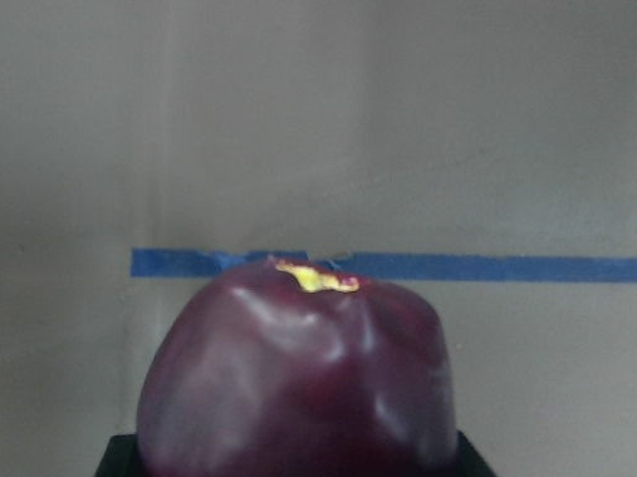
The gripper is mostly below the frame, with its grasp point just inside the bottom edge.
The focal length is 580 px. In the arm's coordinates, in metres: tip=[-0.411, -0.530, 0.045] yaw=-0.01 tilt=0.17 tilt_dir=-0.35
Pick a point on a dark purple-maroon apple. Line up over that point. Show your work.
Dark purple-maroon apple: at (298, 419)
Spot straight below the gripper: (283, 454)
Gap right in the image ≈ -0.003 m
Gap up in the image ≈ 0.024 m
Image right, in the arm's axes = (cos(yaw), sin(yaw)) = (cos(-0.01), sin(-0.01)) = (1.000, -0.010)
Image up, in the arm's axes = (-sin(yaw), cos(yaw)) = (0.010, 1.000)
Move = gap right × image right + gap up × image up = -0.003 × (1.000, -0.010) + 0.024 × (0.010, 1.000) = (-0.003, 0.024) m
Goal = tip + move = (-0.411, -0.530) + (-0.003, 0.024) = (-0.414, -0.506) m
Length of the move = √((-0.003)² + 0.024²) = 0.024 m
Lined up to begin with (within 0.02 m)? 0.024 ≥ 0.02, so no
